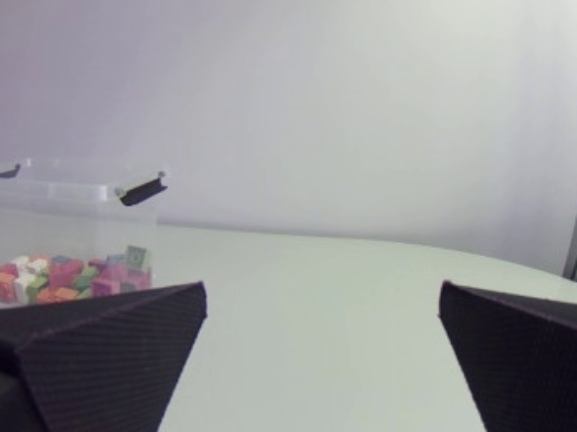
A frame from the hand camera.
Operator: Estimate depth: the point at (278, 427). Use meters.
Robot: It's roughly 0.289 meters from the lens.
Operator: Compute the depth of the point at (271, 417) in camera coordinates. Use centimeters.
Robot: Looks like 30.1 centimeters.
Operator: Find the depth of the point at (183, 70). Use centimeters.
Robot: Close to 75.1 centimeters.
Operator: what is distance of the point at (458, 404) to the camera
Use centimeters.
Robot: The camera is 30.7 centimeters from the point at (458, 404).
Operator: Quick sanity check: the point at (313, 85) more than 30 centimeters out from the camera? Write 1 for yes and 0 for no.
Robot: 1
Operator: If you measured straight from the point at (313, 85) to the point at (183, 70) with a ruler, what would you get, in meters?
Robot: Roughly 0.282 meters.
